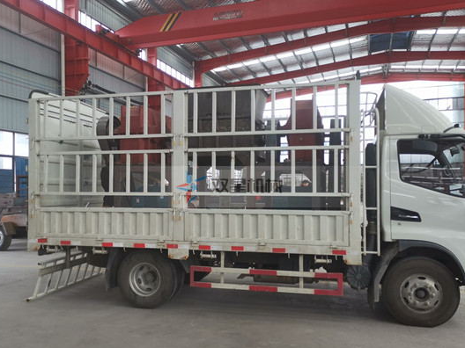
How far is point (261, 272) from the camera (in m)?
5.264
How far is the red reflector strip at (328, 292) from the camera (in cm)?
509.7
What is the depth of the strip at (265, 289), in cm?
527.4
